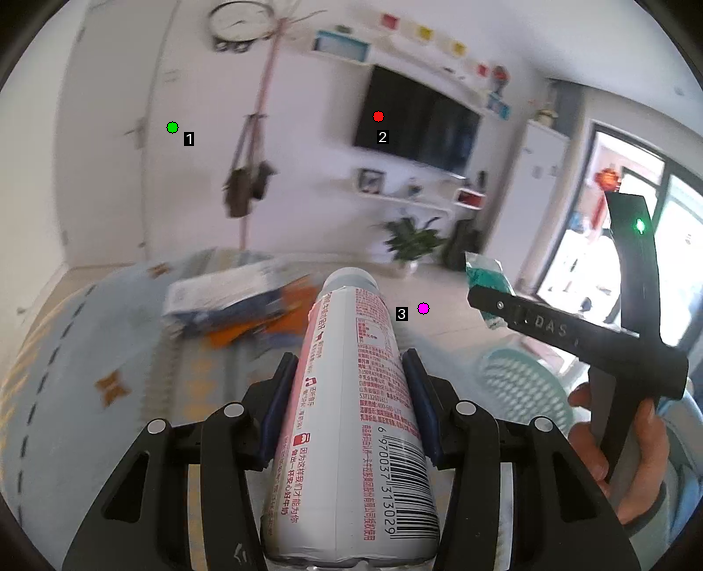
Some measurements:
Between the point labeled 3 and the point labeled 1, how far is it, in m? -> 2.02
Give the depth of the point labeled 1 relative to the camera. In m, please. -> 1.11
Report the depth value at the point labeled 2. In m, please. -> 1.50
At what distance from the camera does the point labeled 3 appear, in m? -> 1.82
